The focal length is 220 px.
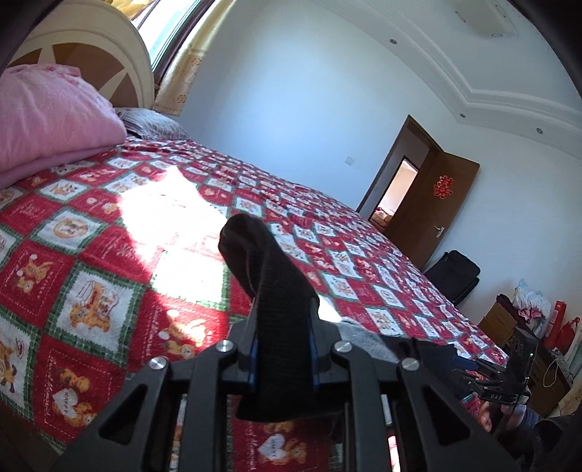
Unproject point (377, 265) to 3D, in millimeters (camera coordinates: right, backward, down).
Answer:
(308, -695, 60)

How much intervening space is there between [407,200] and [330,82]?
6.587ft

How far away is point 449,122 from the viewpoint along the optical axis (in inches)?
88.42

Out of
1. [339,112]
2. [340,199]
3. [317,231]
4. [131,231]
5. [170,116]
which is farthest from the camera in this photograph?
[340,199]

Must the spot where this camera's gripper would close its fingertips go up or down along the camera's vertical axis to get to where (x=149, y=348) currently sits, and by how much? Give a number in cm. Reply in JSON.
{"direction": "down", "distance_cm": 5.3}

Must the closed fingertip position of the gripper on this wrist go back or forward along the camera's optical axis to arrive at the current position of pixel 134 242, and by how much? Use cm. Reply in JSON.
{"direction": "forward", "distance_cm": 11.5}

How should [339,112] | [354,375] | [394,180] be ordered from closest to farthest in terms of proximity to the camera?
1. [354,375]
2. [339,112]
3. [394,180]

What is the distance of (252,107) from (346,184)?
55.89 inches

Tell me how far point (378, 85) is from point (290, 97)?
3.666 feet

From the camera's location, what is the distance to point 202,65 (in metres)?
1.573

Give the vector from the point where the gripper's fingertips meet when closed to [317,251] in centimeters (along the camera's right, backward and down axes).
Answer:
(8.6, -44.9, -2.6)

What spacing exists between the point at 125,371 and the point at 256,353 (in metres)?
0.140

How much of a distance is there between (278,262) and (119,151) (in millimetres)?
674

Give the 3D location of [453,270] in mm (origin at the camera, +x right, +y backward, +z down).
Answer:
(1910, -1983, 258)

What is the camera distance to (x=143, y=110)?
84.3 centimetres

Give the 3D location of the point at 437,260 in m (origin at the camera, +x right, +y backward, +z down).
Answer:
(1.912, -2.297, 0.157)

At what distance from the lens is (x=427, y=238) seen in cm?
243.2

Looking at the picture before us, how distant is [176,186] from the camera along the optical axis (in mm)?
476

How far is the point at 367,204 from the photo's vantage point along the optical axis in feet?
14.620

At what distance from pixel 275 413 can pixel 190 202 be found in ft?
1.476

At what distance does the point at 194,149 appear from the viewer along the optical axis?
1042mm

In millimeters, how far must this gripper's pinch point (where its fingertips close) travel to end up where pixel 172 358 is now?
118

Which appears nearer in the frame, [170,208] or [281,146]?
[170,208]

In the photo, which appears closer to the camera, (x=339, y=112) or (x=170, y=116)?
(x=170, y=116)

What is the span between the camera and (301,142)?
222.8 cm

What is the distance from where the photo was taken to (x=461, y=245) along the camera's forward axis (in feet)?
6.707

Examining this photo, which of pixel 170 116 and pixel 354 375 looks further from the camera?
pixel 170 116
